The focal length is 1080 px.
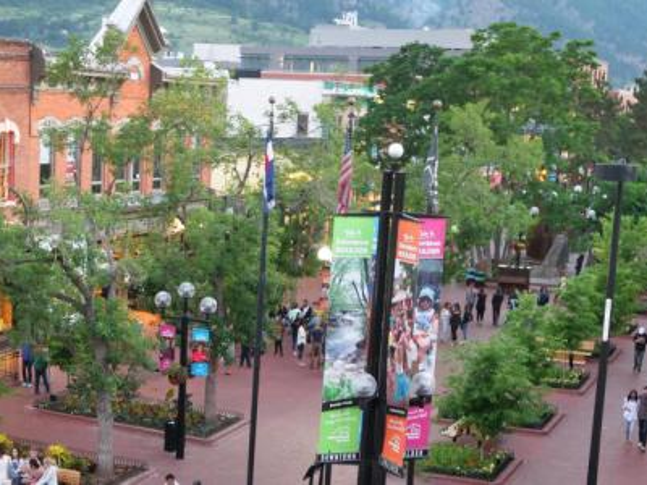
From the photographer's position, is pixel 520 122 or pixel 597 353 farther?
pixel 520 122

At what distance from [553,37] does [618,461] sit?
3346 cm

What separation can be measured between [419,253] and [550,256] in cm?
4334

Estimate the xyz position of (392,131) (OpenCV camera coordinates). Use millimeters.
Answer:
(3581, -5770, 56421)

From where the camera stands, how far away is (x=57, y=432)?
26459 millimetres

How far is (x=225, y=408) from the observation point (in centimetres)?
2918

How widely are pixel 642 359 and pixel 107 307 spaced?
20.3 meters

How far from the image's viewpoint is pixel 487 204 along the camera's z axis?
147 ft

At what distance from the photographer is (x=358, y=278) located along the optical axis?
12.4 metres

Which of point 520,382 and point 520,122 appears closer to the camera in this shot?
point 520,382

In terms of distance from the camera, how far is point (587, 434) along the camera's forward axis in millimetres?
27631

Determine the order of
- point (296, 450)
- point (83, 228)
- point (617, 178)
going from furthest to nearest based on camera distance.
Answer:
point (296, 450)
point (83, 228)
point (617, 178)

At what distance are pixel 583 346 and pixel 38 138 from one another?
1950 cm

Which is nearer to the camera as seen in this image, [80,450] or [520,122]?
[80,450]

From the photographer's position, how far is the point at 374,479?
1298cm

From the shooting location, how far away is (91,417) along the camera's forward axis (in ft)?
90.4

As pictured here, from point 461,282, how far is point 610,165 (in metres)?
36.1

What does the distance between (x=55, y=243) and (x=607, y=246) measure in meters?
23.5

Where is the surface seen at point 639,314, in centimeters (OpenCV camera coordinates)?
(1371, 312, 4666)

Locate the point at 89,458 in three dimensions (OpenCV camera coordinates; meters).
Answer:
(-5.11, 4.73, 23.90)

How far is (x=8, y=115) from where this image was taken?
35270mm

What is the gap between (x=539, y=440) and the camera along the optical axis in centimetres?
2704

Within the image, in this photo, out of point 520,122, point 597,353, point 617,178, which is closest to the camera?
point 617,178
